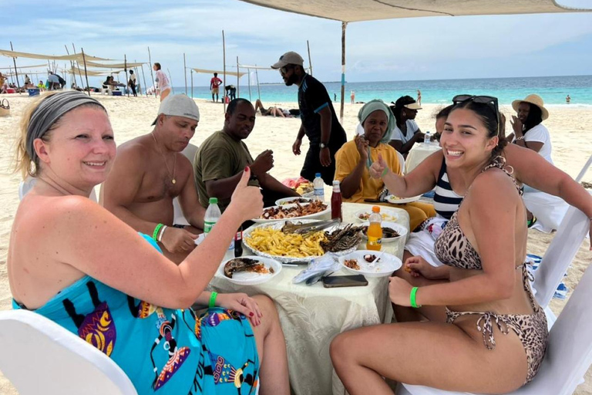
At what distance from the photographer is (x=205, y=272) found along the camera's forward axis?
1.43 metres

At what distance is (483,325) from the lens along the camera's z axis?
5.77ft

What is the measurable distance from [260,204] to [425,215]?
7.69ft

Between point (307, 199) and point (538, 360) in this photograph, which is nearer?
point (538, 360)

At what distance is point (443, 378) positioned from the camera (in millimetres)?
1694

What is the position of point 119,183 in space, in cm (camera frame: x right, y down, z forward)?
(-121, -9, 267)

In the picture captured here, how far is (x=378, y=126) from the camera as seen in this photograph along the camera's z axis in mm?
4137

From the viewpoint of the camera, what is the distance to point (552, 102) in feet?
113

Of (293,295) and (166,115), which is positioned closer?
(293,295)

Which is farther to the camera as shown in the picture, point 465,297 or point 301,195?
point 301,195

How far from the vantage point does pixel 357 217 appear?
303 cm

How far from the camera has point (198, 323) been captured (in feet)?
5.69

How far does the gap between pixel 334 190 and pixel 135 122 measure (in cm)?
1496

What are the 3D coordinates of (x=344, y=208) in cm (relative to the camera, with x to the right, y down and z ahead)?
(41, 10, 336)

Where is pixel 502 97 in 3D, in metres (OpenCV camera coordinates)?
(21.19, -10.26, 40.09)

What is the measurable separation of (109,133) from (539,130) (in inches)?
217

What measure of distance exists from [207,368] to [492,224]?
4.46ft

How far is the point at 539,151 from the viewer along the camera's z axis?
516 cm

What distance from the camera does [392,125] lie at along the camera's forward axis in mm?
4301

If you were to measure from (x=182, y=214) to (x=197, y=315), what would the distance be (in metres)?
1.65

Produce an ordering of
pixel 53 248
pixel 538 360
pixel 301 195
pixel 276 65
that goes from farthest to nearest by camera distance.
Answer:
pixel 276 65 → pixel 301 195 → pixel 538 360 → pixel 53 248

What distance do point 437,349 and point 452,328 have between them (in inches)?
6.1

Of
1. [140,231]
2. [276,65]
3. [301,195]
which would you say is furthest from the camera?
[276,65]
